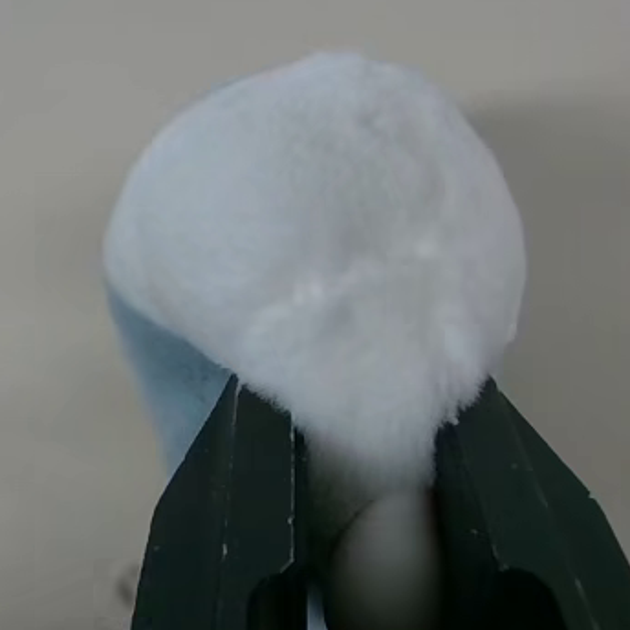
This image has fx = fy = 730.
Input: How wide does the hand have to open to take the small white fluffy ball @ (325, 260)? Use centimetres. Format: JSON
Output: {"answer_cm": 5}
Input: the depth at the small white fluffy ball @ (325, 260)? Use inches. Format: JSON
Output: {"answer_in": 3}
